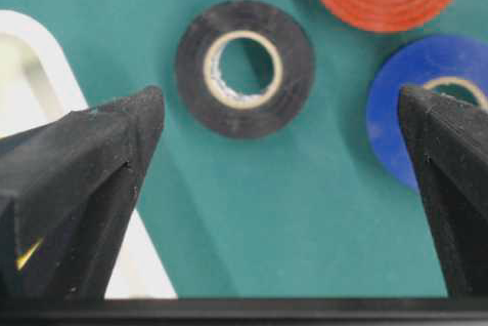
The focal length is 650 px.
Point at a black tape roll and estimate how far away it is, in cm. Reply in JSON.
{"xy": [194, 72], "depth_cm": 31.9}
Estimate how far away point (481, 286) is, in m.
0.122
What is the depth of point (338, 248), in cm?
33.5
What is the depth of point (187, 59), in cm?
31.9
